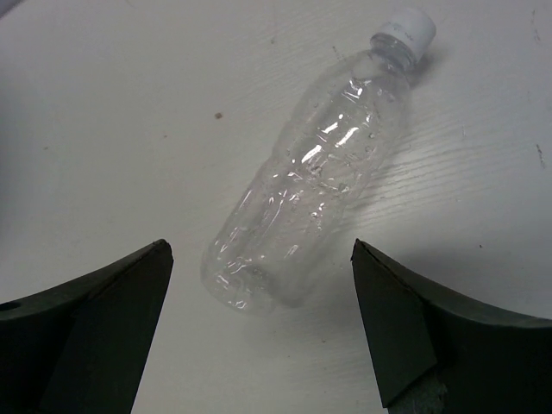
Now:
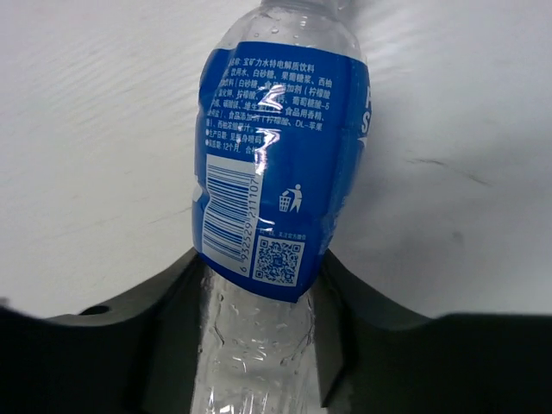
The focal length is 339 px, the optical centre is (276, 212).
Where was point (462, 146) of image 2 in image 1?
out of view
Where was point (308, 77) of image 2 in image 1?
out of view
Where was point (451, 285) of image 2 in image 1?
out of view
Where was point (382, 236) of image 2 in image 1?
out of view
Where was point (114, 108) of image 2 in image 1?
out of view
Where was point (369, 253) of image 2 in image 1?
out of view
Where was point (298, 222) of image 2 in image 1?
moved
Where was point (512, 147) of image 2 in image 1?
out of view
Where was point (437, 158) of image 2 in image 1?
out of view
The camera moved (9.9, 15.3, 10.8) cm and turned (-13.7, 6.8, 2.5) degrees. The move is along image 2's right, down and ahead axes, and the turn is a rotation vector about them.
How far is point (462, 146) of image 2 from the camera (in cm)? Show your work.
In image 1: out of view, so can't triangulate
Depth by eye ≈ 14.2 cm
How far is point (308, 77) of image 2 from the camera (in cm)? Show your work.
In image 1: out of view, so can't triangulate
Depth by eye ≈ 8.8 cm
